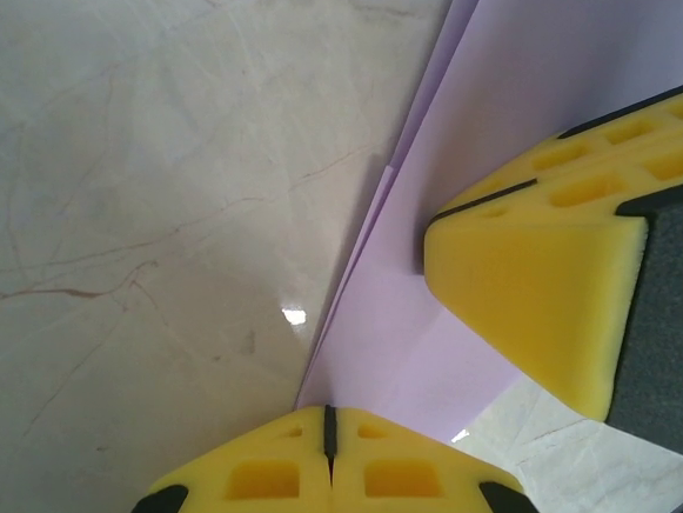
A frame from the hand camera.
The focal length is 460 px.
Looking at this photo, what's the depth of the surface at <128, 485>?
The depth is 2.9 in.
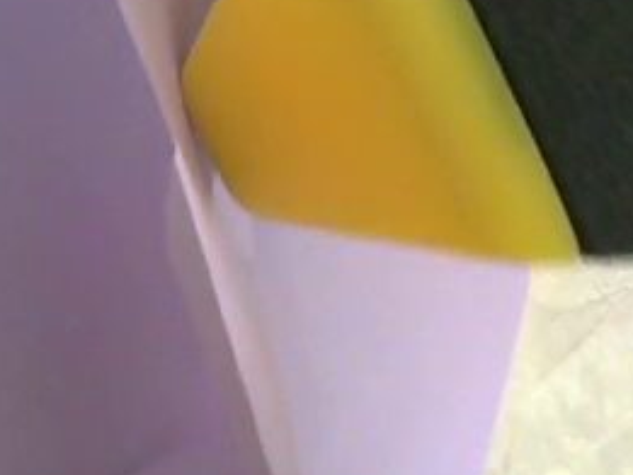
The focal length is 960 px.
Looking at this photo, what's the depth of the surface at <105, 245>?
The depth is 4.4 in.
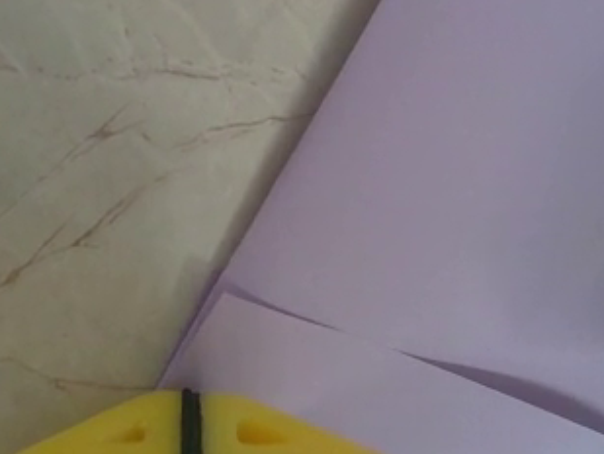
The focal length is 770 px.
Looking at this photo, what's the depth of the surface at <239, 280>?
The depth is 3.8 in.
